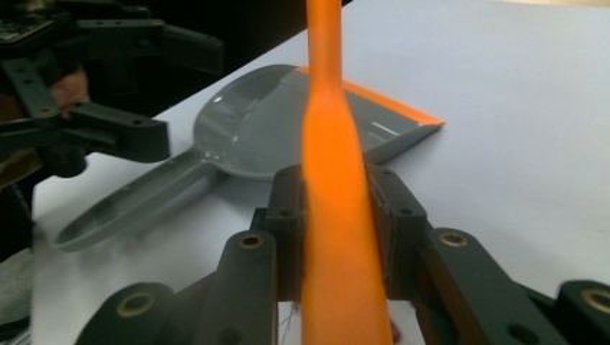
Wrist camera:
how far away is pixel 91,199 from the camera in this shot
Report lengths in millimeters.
284 millimeters
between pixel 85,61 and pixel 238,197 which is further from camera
Pixel 238,197
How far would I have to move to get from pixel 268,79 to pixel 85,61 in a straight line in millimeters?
169 millimeters
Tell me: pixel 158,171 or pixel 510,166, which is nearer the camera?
Pixel 510,166
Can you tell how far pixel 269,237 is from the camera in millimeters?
70 millimeters
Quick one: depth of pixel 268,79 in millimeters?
323 millimeters
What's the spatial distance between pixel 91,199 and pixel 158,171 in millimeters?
118 millimeters
